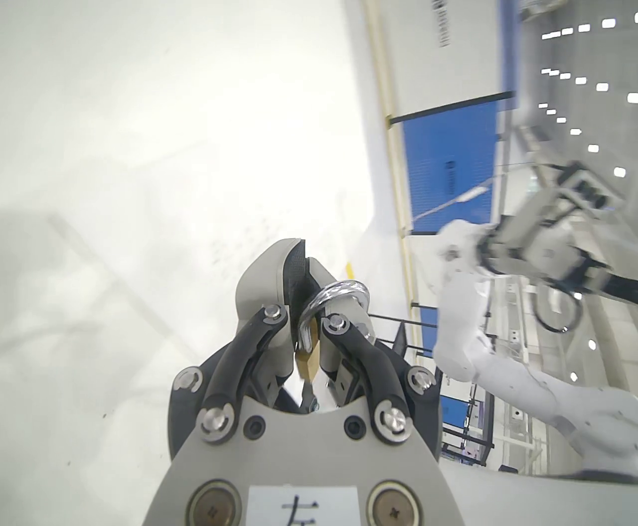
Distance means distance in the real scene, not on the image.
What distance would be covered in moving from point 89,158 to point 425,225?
11.736ft

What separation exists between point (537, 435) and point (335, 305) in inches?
236.65

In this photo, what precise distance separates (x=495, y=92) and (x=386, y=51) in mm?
1148

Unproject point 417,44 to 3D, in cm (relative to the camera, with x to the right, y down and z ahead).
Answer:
(103.4, -212.0, 216.9)

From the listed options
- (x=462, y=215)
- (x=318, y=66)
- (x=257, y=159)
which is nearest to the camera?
(x=257, y=159)

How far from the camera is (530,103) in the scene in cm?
375.7

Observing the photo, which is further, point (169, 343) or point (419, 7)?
point (419, 7)

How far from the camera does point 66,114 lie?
13.4 cm

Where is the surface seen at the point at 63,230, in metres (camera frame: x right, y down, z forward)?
(-0.156, -0.020, 0.141)

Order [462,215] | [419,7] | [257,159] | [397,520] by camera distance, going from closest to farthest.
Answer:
[397,520]
[257,159]
[419,7]
[462,215]

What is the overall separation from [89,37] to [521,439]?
6.095m

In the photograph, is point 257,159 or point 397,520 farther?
point 257,159

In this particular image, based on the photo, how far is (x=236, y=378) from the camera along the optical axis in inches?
2.80

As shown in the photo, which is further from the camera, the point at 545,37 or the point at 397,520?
the point at 545,37

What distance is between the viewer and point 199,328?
231 mm

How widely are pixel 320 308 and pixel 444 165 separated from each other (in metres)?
3.217

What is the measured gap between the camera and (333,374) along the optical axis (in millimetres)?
97

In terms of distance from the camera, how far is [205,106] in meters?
0.212

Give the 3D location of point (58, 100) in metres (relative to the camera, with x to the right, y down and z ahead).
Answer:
(-0.155, -0.100, 0.130)

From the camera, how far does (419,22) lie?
205.0cm

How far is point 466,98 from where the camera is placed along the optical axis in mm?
2254

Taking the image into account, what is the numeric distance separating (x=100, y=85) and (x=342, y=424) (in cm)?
23.7

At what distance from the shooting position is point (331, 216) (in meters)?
0.439
